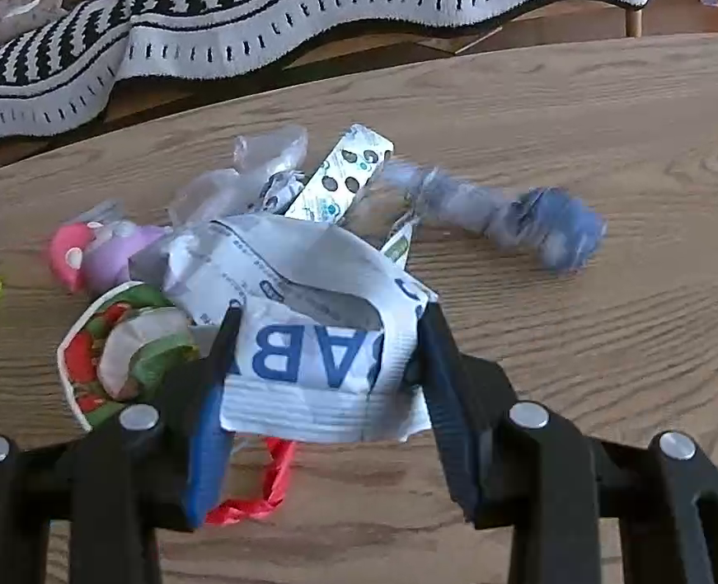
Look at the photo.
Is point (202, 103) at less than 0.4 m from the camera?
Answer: No.
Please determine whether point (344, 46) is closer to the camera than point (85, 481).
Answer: No.
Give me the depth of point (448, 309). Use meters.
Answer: Approximately 0.257 m.
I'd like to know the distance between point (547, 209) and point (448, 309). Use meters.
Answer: About 0.072 m apart.
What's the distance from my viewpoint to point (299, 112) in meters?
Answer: Roughly 0.415 m.
